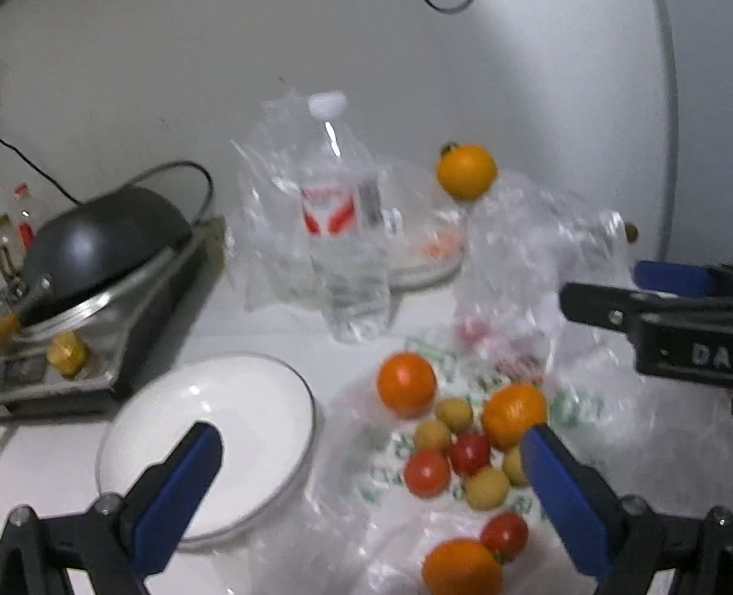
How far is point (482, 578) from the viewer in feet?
0.39

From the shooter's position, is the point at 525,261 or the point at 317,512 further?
the point at 525,261

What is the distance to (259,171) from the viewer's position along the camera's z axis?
1.126ft

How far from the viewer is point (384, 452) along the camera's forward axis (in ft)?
0.75

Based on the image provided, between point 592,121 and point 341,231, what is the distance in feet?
2.05

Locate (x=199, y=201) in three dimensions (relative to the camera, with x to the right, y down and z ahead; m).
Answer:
(-0.305, -0.180, 0.604)

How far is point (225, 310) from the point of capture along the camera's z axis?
0.45m

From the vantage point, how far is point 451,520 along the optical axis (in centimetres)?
17.6

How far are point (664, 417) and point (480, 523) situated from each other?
0.16 metres

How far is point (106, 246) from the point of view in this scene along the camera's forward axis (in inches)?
14.45

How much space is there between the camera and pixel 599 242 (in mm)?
238

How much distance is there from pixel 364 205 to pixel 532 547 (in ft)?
0.89

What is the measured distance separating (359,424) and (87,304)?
0.33m

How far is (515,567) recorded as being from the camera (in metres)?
0.14

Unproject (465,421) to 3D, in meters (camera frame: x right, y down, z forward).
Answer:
(0.066, 0.082, 0.226)

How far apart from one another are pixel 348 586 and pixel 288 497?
62 mm

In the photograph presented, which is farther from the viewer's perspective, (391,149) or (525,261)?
(391,149)

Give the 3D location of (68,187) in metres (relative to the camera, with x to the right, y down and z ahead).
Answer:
(-0.621, -0.245, 0.548)

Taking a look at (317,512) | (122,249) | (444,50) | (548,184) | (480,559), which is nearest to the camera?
(480,559)

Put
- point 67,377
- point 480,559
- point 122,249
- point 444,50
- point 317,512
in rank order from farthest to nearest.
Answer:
1. point 444,50
2. point 122,249
3. point 67,377
4. point 317,512
5. point 480,559

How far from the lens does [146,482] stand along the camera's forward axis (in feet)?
0.23

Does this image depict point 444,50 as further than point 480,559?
Yes

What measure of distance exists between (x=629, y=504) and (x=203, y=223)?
67.3 centimetres
